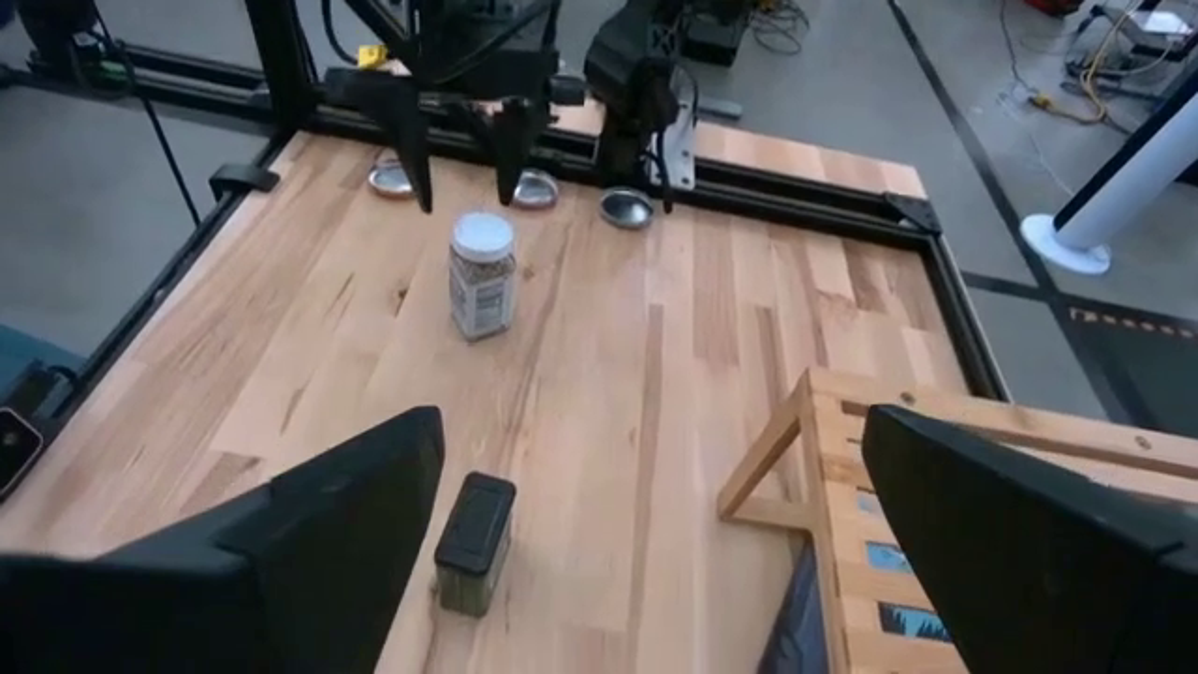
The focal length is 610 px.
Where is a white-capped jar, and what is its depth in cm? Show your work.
Pixel: (483, 234)
Opposite edges: (450, 277), (513, 277)
Size in pixels = 513 − 450 = 63 px
Physical size ≈ 4.9 cm
Depth = focal length × physical size ÷ size in pixels = 610 × 4.9 ÷ 63 = 47.4 cm
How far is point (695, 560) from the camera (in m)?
0.432
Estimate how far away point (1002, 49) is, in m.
3.102
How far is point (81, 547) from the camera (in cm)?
37.6
